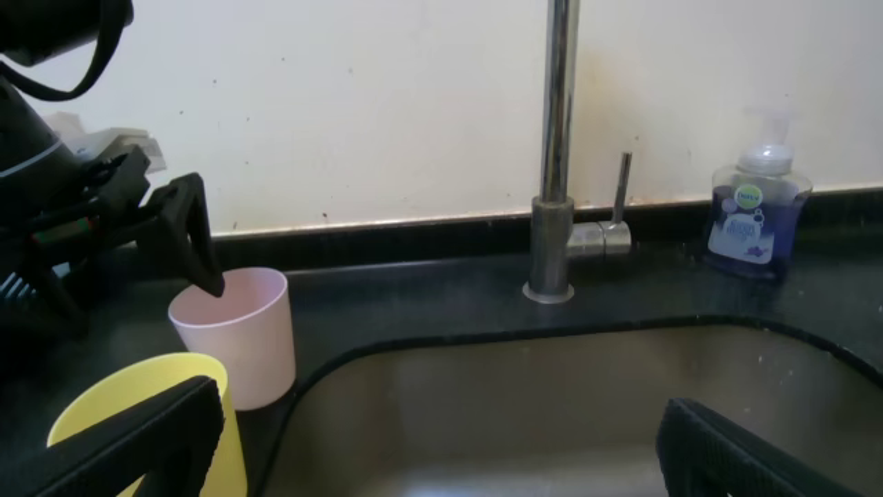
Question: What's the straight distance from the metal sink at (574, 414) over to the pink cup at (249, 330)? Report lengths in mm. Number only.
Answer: 309

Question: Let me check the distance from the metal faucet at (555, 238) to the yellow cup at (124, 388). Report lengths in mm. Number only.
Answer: 335

